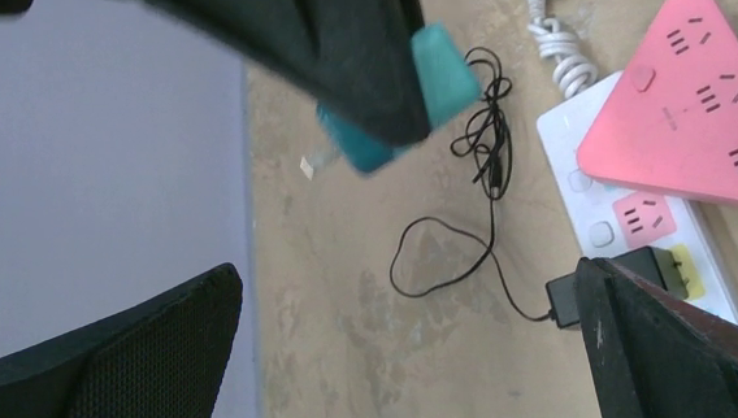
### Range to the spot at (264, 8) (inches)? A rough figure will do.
Around 5 in.

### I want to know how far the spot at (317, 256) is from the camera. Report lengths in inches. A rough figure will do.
It's 24 in away.

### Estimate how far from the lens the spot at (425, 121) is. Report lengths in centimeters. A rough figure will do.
It's roughly 15 cm from the lens.

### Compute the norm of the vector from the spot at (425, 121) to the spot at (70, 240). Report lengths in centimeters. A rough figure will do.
Straight line: 55 cm.

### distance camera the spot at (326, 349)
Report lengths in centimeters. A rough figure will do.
59 cm from the camera.

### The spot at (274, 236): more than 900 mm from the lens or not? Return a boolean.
False

